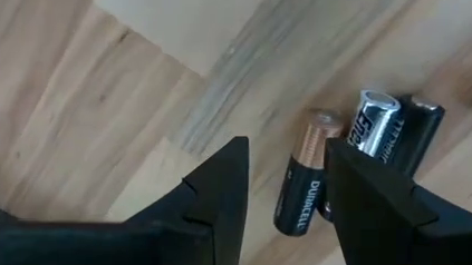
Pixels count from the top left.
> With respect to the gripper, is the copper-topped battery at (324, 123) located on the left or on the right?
right
